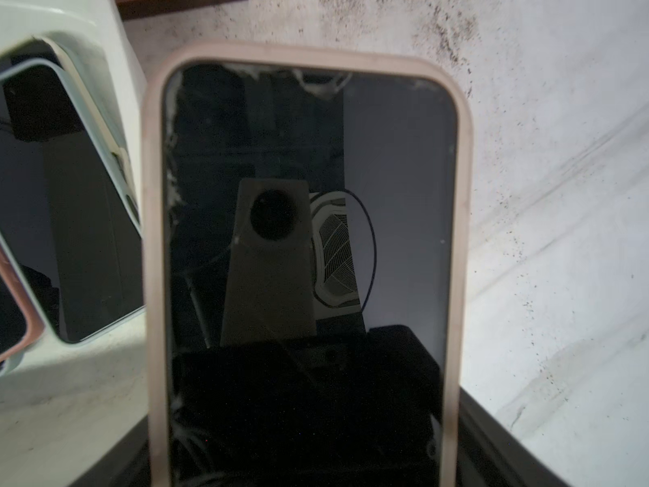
Of the surface at x=109, y=324 and the surface at x=415, y=391, the lower depth value goes to the surface at x=415, y=391.
Of the surface at x=428, y=470 and the surface at x=592, y=456, the lower depth value goes to the surface at x=428, y=470.
Of the surface at x=187, y=29 and the surface at x=471, y=100, the lower depth value goes to the surface at x=187, y=29.
In this image, the depth of the surface at x=355, y=20 is roughly two hundred ten millimetres.
